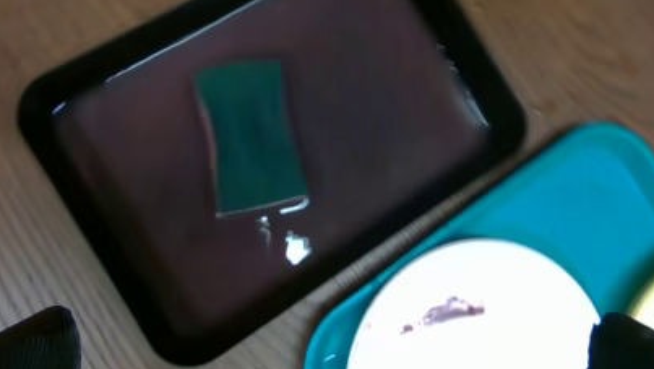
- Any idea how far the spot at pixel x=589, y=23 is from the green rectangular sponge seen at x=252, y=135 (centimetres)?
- 27.4 cm.
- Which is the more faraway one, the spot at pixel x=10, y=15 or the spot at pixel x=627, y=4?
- The spot at pixel x=627, y=4.
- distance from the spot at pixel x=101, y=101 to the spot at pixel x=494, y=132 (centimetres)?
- 26.6 cm.
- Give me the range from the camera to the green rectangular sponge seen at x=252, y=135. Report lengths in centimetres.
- 34.7 cm.
